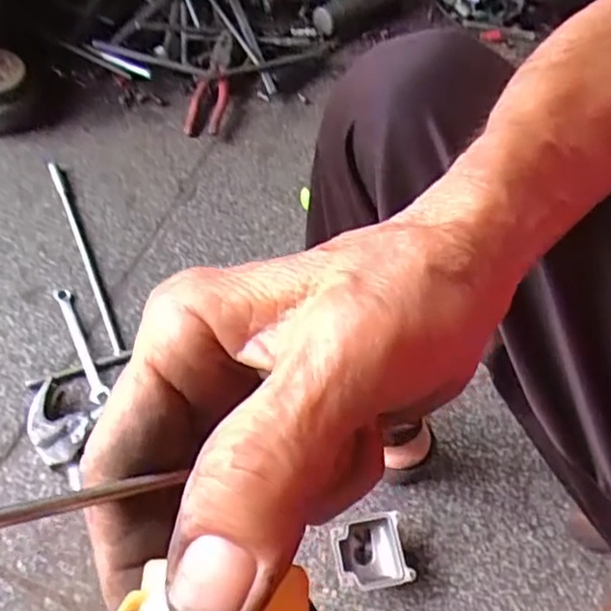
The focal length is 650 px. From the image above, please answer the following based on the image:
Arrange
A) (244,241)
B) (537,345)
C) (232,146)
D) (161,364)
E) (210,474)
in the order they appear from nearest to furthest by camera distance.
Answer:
(210,474), (161,364), (537,345), (244,241), (232,146)

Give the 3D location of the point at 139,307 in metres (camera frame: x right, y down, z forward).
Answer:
(-0.189, 0.003, 0.736)

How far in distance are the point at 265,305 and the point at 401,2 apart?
1115 millimetres

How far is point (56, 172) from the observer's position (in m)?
0.83

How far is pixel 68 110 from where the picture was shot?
903mm

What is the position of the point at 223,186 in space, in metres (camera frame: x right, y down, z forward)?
(-0.109, -0.157, 0.852)

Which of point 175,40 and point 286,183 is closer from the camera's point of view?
point 286,183

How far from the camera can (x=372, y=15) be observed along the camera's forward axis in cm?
112.0

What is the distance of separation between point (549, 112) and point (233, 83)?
2.575ft

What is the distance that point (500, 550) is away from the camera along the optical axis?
630 mm

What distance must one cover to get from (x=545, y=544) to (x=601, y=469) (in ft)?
1.12

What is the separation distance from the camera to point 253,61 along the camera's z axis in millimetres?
959

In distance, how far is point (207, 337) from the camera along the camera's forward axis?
0.15 m

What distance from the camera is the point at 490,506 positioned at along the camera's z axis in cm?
65.2

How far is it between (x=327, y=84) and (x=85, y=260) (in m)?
0.47

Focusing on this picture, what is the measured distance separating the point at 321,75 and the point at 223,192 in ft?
0.93

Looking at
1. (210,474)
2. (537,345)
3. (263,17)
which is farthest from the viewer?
(263,17)

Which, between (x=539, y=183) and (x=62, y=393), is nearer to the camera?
(x=539, y=183)

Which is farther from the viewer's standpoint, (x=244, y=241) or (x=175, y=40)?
(x=175, y=40)

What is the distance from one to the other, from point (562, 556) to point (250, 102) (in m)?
0.71

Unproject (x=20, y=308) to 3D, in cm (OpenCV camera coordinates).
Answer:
(-32.1, 0.4, 72.9)

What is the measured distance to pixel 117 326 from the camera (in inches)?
28.52

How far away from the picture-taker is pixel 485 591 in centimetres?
60.9
